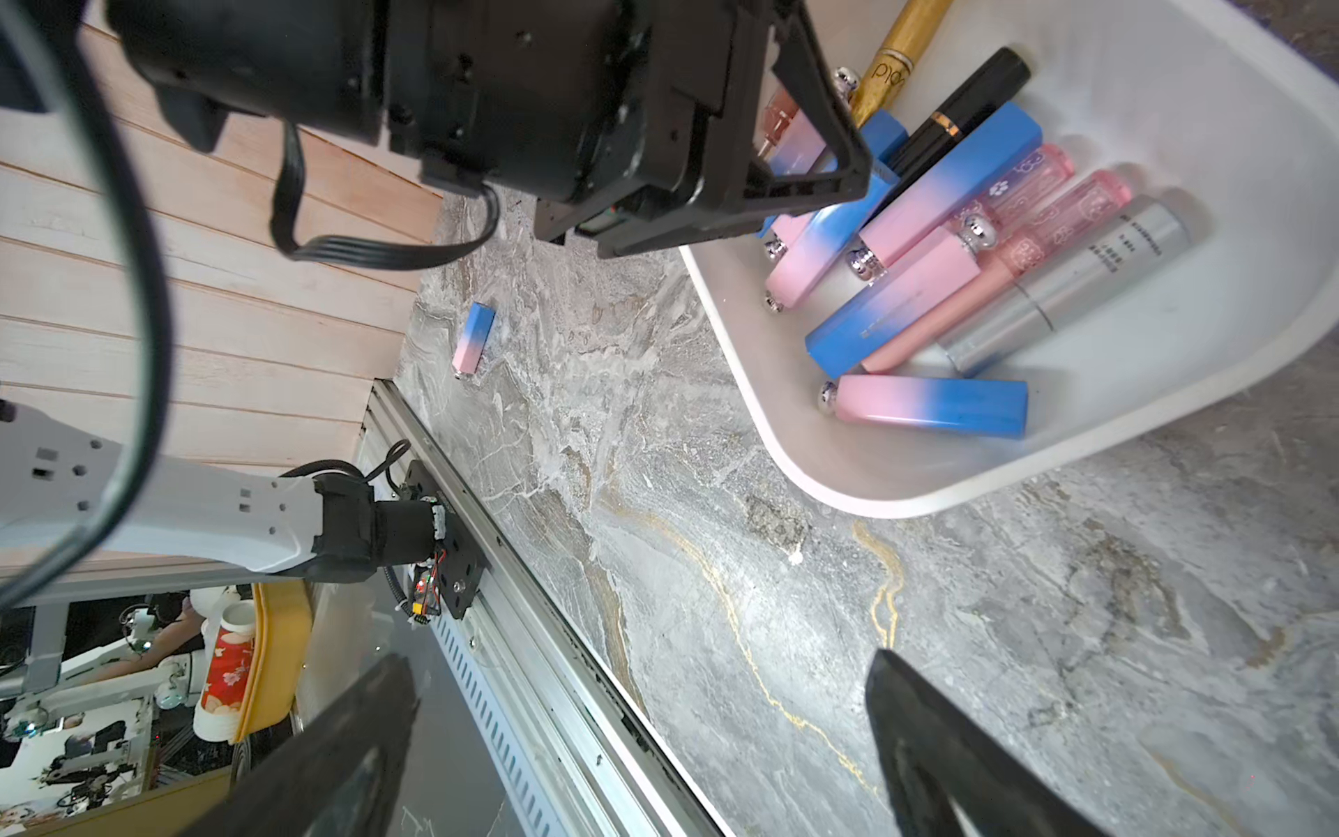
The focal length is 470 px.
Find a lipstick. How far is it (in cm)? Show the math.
Location: (1141, 239)
Edge pixels: (1047, 265), (1083, 316)
Size in the image = sqrt((1083 - 1047)^2 + (316 - 265)^2) = 62 px
True size ≈ 2.2 cm
Distance = focal length * true size / size in the image = 470 * 2.2 / 62 = 16.7 cm
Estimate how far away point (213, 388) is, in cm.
60.3
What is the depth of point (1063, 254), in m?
0.178
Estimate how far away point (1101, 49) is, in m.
0.190
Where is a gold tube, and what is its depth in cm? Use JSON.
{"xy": [899, 54], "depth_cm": 22.7}
